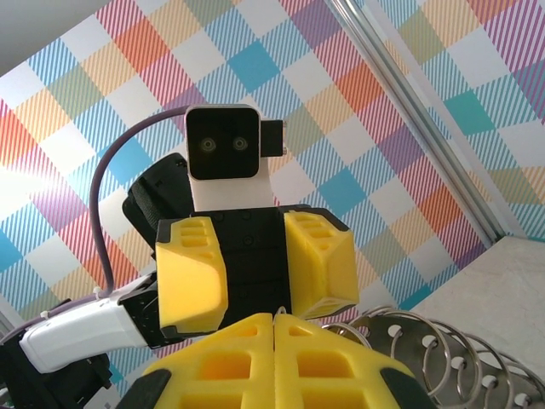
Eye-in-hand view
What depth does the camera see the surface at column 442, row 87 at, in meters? About 0.668 m
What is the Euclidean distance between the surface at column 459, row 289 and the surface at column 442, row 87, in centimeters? About 41.8 cm
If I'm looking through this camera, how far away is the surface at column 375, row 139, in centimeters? About 78.1 cm
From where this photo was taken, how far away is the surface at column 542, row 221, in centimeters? About 65.8 cm
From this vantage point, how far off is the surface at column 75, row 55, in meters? About 0.709 m
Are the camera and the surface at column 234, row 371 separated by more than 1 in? Yes
